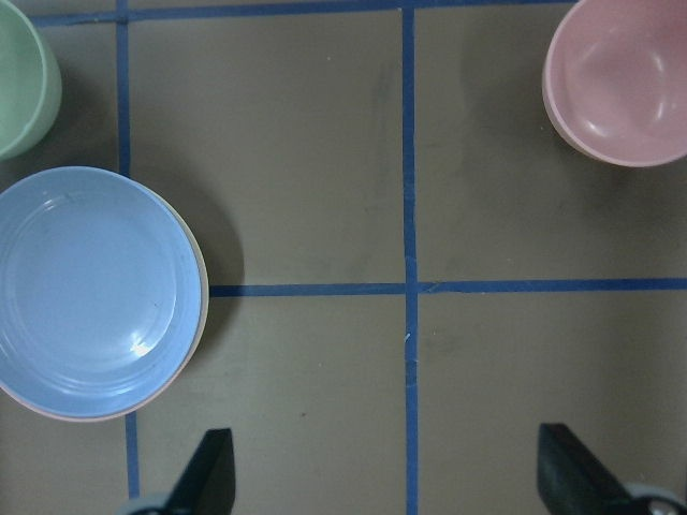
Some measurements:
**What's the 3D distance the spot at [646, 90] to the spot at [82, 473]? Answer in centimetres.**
About 58.0 cm.

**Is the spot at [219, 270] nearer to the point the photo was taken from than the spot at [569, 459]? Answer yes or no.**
No

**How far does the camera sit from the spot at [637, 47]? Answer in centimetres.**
Close to 39.3 cm.

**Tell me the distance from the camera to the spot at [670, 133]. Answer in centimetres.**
Maybe 38.0 cm.

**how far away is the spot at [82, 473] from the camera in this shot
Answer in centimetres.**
About 44.5 cm from the camera.

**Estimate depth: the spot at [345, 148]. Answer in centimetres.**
42.4 cm or so.

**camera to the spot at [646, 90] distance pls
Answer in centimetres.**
Approximately 39.6 cm.

